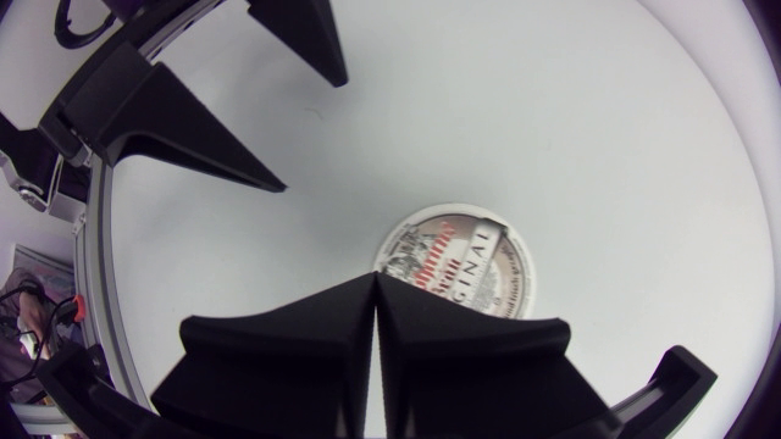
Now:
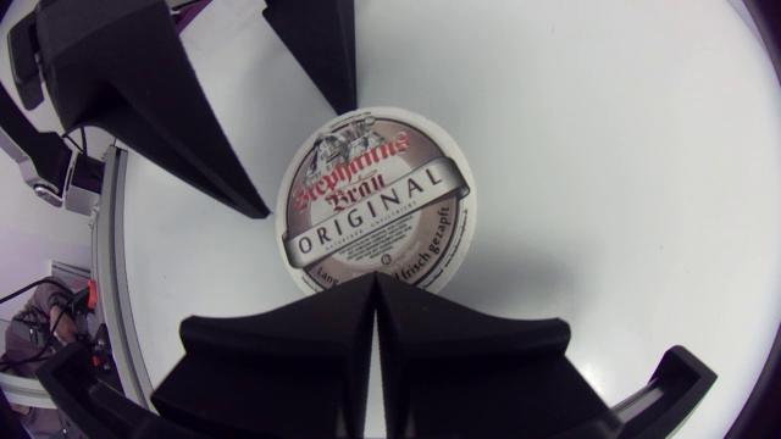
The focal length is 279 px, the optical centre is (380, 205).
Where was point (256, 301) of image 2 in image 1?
hidden
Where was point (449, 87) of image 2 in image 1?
[462, 195]
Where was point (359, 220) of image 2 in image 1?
hidden
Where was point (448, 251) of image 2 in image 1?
hidden
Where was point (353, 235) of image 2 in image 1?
hidden
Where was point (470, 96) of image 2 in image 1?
[477, 207]
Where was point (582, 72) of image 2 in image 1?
[564, 191]
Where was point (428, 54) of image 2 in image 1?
[448, 158]
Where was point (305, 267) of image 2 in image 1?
hidden
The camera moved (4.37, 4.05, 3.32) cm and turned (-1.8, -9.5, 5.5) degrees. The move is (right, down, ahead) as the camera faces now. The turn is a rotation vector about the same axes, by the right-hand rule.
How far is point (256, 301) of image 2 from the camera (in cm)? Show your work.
In image 1: hidden, so can't triangulate
Depth by eye ≈ 13.8 cm
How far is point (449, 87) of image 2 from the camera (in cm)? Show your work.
In image 1: (462, 195)
Lens distortion: too large to triangulate
Depth by eye ≈ 12.5 cm
